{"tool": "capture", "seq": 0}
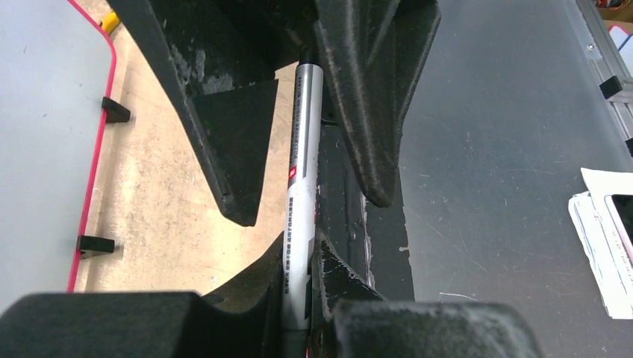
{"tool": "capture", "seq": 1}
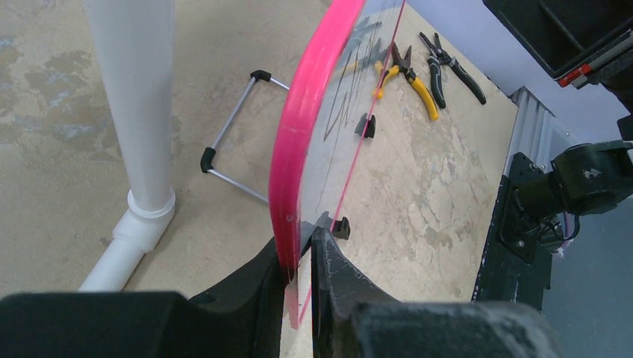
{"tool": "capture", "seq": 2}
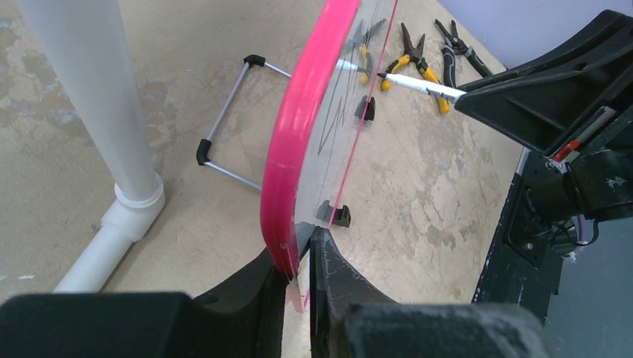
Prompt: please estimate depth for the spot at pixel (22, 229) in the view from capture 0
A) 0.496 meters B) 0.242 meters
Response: B

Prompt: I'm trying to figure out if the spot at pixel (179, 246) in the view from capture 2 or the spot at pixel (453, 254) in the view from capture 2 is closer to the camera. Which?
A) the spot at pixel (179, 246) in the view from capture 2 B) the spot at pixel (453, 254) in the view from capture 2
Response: A

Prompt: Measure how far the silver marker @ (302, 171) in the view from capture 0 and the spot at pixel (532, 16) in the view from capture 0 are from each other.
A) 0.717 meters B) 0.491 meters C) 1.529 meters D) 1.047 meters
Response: A

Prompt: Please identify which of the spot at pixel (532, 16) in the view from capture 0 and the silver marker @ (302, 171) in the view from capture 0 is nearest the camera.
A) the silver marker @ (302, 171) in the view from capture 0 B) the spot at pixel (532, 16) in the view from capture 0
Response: A

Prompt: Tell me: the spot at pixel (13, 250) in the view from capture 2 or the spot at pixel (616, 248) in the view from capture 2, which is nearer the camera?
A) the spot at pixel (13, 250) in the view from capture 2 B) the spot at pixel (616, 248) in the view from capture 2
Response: A

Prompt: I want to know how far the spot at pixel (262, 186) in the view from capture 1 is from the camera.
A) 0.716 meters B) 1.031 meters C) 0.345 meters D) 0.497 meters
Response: C

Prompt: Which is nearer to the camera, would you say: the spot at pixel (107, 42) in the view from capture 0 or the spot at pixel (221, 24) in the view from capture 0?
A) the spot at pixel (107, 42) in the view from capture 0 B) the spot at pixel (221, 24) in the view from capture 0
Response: B

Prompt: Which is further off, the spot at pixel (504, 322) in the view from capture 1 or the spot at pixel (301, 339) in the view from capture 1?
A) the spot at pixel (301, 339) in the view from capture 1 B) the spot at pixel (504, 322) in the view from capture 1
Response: A

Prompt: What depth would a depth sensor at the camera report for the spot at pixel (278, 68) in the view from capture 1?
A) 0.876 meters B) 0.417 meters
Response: B

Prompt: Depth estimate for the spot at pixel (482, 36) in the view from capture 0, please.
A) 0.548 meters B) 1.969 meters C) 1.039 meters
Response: A

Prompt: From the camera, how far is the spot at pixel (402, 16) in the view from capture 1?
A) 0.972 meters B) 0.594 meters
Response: B

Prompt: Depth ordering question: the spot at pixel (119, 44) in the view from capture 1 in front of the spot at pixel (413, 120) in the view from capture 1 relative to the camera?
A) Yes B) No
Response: A

